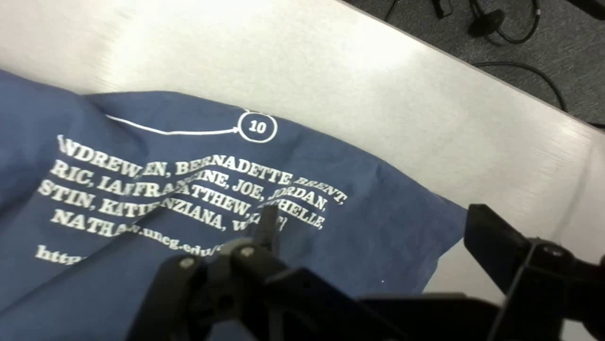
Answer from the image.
**From the camera's viewpoint, is the point at (178, 182) closer in than the point at (563, 177)?
A. No
B. Yes**
B. Yes

**distance the point at (157, 161) and the cloth at (354, 208)
A. 164 mm
B. 24 mm
C. 46 mm
D. 87 mm**
A. 164 mm

**How far into the scene is the point at (42, 302), counting from the camera?
A. 259 mm
B. 160 mm**
A. 259 mm

**What is the distance between the camera and the point at (327, 185)?
A. 165 mm
B. 94 mm
C. 290 mm**
C. 290 mm

**Between the point at (178, 182) and the point at (424, 267), what's the distance?
A. 447 mm
B. 225 mm
C. 1760 mm
D. 887 mm**
B. 225 mm

**Roughly how far is the point at (444, 39) from the point at (327, 185) in the actual scene?
A. 842 mm
B. 419 mm
C. 209 mm
D. 104 mm**
A. 842 mm

